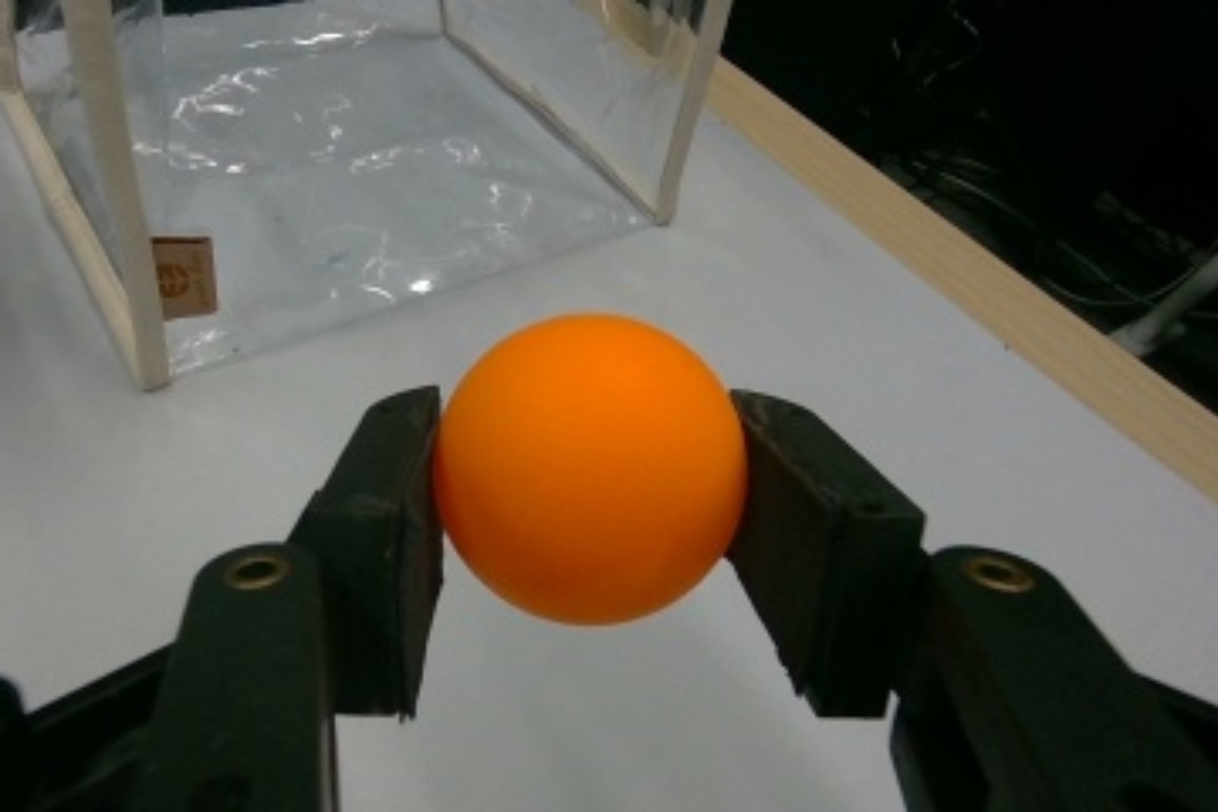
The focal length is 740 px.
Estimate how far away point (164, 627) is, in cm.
21.0
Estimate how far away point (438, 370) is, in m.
0.286
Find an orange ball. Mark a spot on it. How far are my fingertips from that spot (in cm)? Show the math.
Where the fingertips would meet: pixel (581, 447), depth ≈ 11.2 cm
Orange ball: pixel (590, 465), depth ≈ 7.8 cm
Ahead = object depth − fingertip depth = 7.8 − 11.2 = -3.4 cm
Right of the fingertips ≈ -0.2 cm
Down from the fingertips ≈ 0.0 cm
Total distance = √(ahead² + right² + down²) = √((-3.4)² + (-0.2)² + 0.0²) = 3.4 cm
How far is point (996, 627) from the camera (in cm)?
6.1
